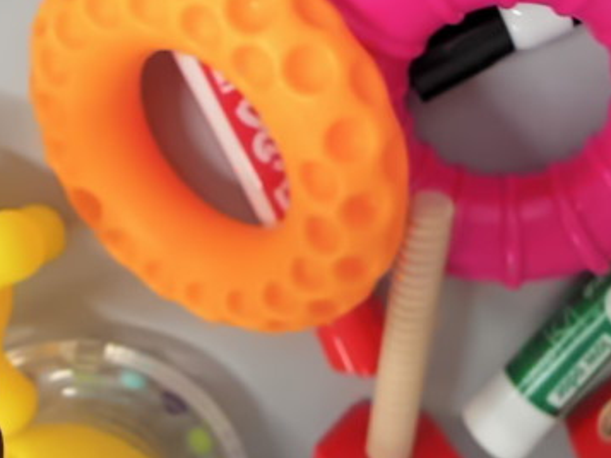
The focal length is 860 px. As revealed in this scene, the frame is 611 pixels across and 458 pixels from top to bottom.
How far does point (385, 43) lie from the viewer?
164 mm

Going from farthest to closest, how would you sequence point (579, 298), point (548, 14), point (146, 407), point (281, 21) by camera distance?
point (146, 407)
point (579, 298)
point (548, 14)
point (281, 21)

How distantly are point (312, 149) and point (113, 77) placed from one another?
52 millimetres

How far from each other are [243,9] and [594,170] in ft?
0.278

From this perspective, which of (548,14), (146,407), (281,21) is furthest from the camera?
(146,407)

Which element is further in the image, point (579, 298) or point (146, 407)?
point (146, 407)

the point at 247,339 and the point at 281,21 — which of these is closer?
the point at 281,21

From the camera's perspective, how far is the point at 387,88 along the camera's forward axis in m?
0.170

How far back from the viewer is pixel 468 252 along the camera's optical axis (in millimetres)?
192

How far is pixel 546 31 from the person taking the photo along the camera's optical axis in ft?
0.589

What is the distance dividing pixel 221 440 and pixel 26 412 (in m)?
0.051

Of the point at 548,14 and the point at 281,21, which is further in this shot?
the point at 548,14

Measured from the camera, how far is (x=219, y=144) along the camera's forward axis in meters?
0.208

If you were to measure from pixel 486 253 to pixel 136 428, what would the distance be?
9.7 centimetres

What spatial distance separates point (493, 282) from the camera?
21.6 cm

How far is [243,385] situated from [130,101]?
0.083 meters

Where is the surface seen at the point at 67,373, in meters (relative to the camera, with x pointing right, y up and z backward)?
(-0.059, -0.035, -0.223)

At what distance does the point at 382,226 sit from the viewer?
6.31 inches

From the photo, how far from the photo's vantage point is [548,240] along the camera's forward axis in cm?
18.8

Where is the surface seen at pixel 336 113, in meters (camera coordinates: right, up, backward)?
(0.005, 0.020, -0.149)

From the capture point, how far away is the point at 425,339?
0.626 feet

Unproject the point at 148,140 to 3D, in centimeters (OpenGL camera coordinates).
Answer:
(-3.6, 2.0, -19.9)

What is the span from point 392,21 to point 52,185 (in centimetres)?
10.0
